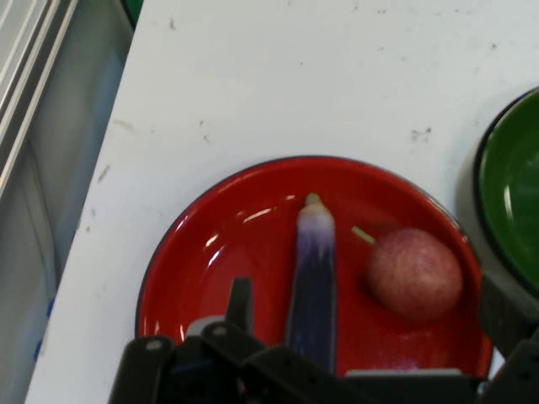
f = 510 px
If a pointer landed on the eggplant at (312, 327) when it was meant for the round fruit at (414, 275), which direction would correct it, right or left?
Right
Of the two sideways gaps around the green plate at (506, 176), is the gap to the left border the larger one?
Yes
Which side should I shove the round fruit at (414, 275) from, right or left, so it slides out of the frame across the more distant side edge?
Right
